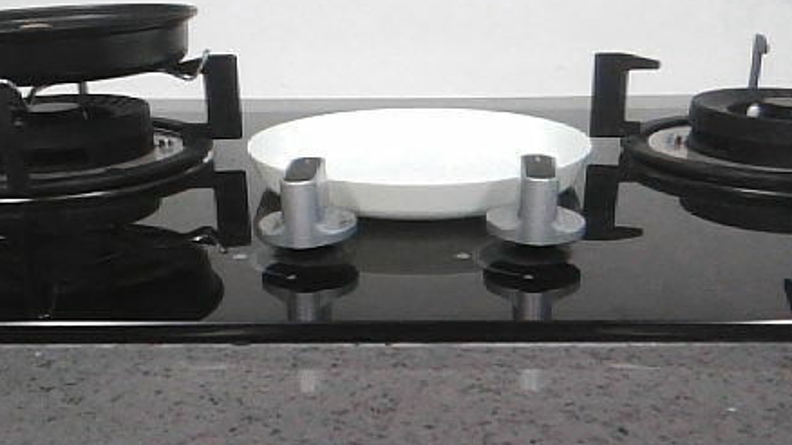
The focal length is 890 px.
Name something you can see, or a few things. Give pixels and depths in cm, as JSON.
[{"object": "white round plate", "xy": [416, 163], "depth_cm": 27.1}, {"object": "black frying pan", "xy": [134, 42], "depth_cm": 46.1}, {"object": "black glass gas cooktop", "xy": [527, 268], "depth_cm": 35.6}]
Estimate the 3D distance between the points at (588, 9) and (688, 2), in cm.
8.5
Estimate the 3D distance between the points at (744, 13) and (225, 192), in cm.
48.7
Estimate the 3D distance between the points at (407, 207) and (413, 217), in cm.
0.6
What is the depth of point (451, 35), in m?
0.765
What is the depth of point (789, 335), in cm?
31.2
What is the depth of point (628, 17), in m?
0.760
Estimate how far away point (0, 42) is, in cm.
43.3
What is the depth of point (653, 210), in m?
0.817
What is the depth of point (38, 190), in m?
0.453
